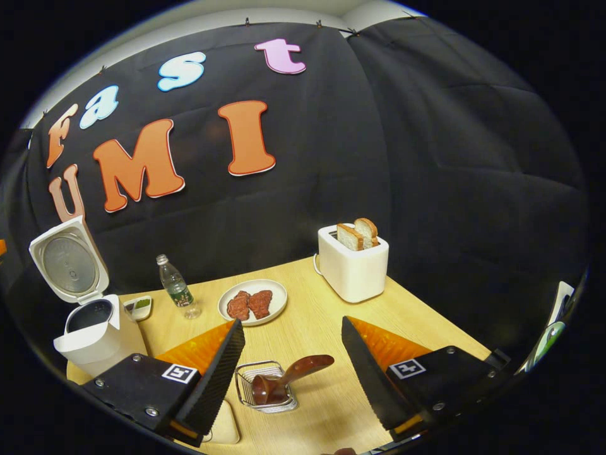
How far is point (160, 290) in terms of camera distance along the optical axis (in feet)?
2.051

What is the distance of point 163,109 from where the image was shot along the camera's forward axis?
457mm

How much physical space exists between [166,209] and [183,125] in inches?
13.35

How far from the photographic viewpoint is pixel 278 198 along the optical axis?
702 mm

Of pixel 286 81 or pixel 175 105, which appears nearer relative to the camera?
pixel 175 105

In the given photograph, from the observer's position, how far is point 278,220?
2.387 feet

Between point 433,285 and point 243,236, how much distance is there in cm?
78.8

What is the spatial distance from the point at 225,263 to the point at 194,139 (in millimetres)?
526

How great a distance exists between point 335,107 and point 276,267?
0.728 meters

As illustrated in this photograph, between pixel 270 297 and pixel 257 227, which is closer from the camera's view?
pixel 270 297

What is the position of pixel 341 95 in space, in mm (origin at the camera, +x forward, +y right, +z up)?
(622, 164, 581)

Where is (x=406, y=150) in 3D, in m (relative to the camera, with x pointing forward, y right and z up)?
(0.649, 0.401, 0.330)

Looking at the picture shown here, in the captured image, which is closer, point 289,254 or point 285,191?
point 285,191

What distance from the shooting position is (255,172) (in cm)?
64.8

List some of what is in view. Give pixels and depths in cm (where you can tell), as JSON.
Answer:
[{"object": "plate", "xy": [276, 299], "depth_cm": 53.3}, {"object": "toaster", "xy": [353, 264], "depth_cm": 42.3}, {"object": "small dish", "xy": [137, 307], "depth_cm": 48.3}, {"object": "bottle", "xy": [177, 287], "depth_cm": 44.3}, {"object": "rice cooker", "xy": [94, 328]}, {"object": "wire chopstick holder", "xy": [290, 400]}]

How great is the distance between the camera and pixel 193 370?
0.195 ft

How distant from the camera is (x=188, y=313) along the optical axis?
1.522 ft

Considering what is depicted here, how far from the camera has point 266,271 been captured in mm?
718
